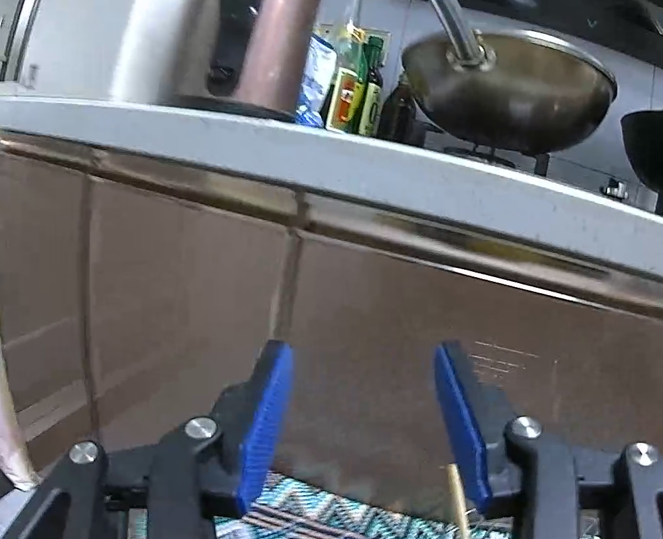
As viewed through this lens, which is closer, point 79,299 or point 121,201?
point 121,201

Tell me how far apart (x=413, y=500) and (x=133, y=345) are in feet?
1.12

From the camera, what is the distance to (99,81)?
362 millimetres

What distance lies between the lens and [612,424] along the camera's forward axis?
29.0cm

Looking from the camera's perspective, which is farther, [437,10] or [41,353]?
[41,353]

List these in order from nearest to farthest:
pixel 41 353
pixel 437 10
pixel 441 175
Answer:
pixel 441 175
pixel 437 10
pixel 41 353

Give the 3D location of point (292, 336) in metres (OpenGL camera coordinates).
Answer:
(-0.035, -0.059, -0.354)

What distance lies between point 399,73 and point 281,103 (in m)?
0.49

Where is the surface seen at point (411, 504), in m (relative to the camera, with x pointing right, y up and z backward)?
(0.076, -0.244, -0.364)

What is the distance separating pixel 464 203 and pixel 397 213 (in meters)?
0.05

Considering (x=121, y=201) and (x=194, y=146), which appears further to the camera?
(x=121, y=201)

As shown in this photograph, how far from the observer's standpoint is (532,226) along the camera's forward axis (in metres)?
0.27

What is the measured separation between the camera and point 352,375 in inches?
13.62

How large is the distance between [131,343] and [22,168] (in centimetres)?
28.9

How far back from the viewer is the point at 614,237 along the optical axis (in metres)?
0.25

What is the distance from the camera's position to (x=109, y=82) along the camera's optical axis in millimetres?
358

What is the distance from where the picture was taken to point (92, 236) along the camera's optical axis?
0.40 metres

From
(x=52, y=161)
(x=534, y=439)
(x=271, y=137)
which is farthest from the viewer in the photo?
(x=52, y=161)

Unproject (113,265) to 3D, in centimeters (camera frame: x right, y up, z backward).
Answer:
(-23.9, 0.1, -40.1)

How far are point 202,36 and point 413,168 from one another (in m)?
0.27

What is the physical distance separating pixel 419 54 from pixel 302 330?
37.7 cm

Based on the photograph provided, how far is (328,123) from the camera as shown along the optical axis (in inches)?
24.23

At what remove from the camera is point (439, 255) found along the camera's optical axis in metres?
0.30
